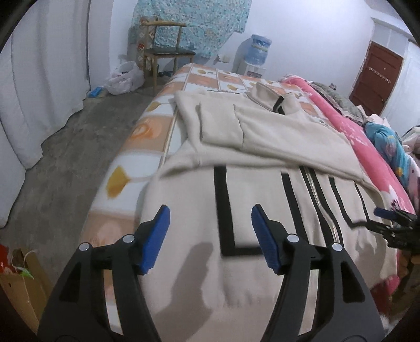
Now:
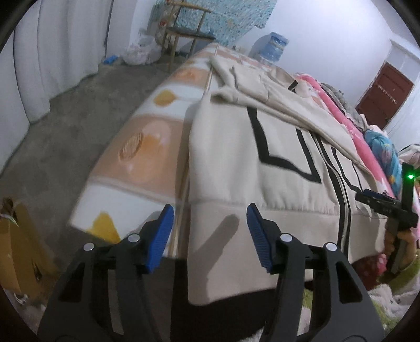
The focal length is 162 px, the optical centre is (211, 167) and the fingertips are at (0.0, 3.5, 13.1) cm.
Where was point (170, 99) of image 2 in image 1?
[122, 182]
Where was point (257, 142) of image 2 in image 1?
[219, 230]
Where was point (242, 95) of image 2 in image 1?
[208, 151]
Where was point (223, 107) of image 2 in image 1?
[181, 180]
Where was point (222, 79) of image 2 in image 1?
[186, 127]
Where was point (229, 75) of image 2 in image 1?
[193, 120]
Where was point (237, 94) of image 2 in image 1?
[199, 154]
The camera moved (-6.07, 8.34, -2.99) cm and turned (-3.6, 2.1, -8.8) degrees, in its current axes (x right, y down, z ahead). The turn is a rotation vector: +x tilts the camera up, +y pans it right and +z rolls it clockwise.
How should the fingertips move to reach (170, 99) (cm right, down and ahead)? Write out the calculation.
In image 1: (122, 182)
Lens distortion: too large to triangulate
Estimated depth ~ 20.1 cm
Right of the camera ~ -5.5 cm
Down from the camera ~ -9.3 cm
From the fingertips = (right, down, depth) - fingertips = (-5.5, -9.3, 20.1) - (0.0, 3.5, 13.1) = (-5.5, -12.8, 7.0) cm
Between the fingers? no
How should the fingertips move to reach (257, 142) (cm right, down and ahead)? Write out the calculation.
In image 1: (219, 230)
Lens distortion: small
Without the rotation = (219, 230) rotated by (3.6, -2.1, 8.8) degrees = (204, 219)
Shift in y = 219 - 142 = 77 px
Pixels from centre = 219 - 167 = 52 px
Depth = (focal length * move down - pixels from centre * move ahead) / shift = (162 * 8.34 - 52 * (-2.99)) / 77 = (1351.08 - (-155.48)) / 77 = 1506.56 / 77 = 19.6 cm
Right of the camera ~ 5.7 cm
Down from the camera ~ -3.1 cm
From the fingertips = (right, down, depth) - fingertips = (5.7, -3.1, 19.6) - (0.0, 3.5, 13.1) = (5.7, -6.6, 6.5) cm
Between the fingers? no
